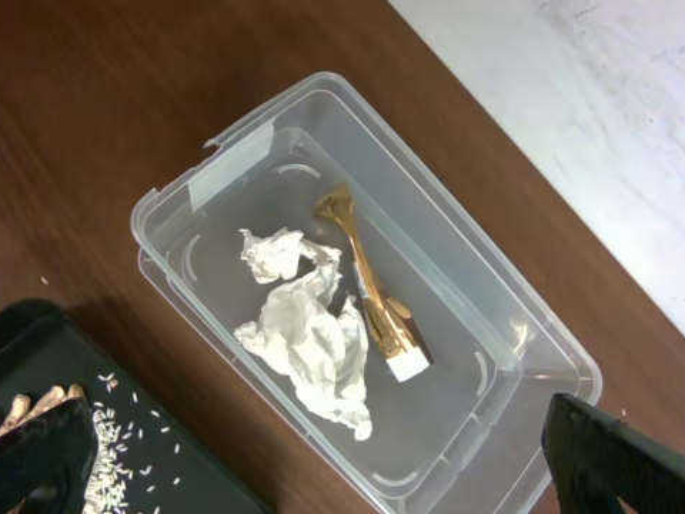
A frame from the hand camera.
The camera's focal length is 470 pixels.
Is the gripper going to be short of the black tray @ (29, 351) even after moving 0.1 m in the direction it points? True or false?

true

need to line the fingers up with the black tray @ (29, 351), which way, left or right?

left

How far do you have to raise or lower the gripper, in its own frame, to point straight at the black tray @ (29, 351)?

down by 0.136 m

